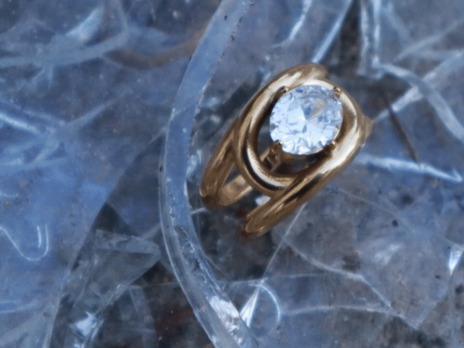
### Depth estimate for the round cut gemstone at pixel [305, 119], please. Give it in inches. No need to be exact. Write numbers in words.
six inches

